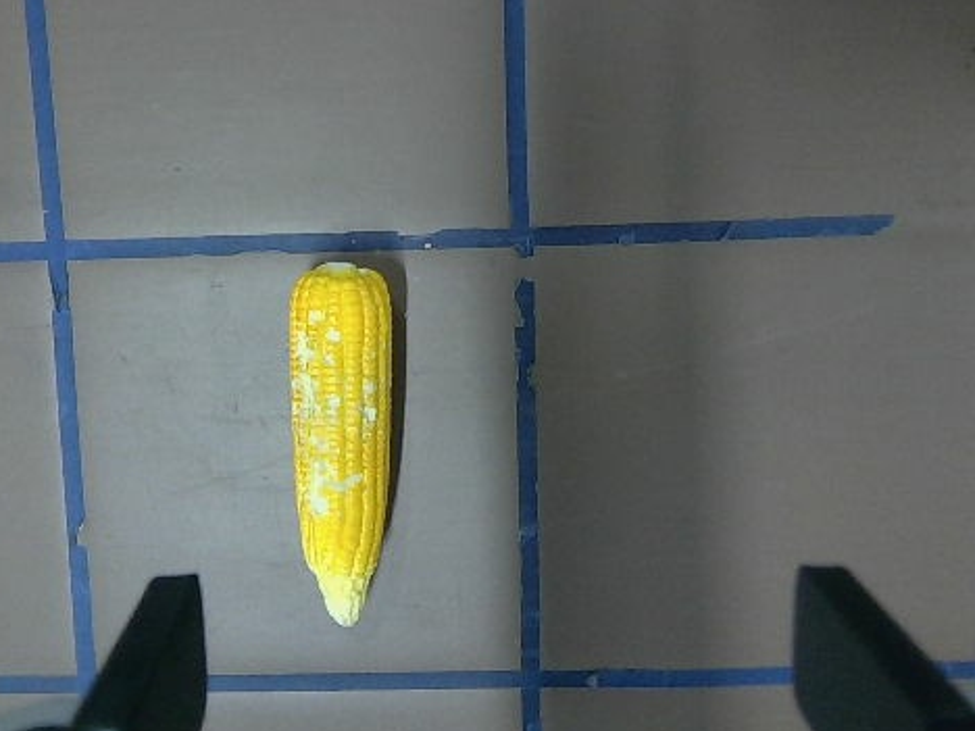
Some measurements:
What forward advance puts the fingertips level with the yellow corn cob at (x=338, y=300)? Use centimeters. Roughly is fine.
Roughly 29 cm.

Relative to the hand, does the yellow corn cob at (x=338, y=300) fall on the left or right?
Left!

